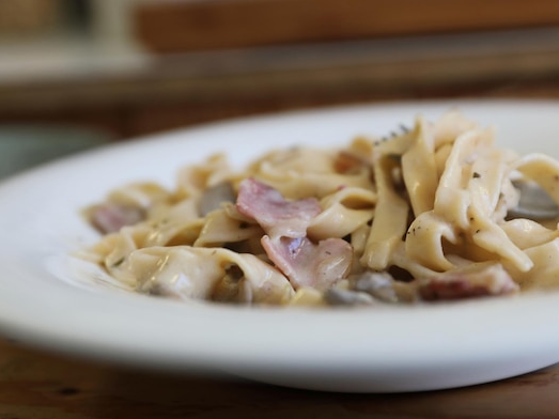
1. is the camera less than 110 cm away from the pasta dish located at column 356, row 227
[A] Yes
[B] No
A
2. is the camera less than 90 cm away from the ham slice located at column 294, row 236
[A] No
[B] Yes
B
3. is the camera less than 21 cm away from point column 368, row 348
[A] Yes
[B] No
B
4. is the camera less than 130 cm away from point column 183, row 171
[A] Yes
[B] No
A
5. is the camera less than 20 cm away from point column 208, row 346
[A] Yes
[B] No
B
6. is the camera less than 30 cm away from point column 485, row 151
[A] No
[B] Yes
A
